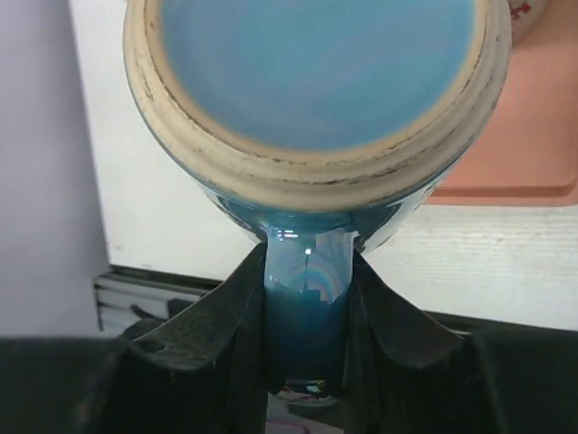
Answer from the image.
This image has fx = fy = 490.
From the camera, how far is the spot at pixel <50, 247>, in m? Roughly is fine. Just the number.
0.78

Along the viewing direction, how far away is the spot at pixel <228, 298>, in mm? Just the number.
98

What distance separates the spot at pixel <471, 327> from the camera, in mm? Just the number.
453

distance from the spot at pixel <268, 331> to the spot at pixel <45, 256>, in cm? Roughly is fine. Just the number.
76

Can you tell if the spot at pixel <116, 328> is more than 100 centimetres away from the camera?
No.

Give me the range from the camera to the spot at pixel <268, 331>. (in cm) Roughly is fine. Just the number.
11

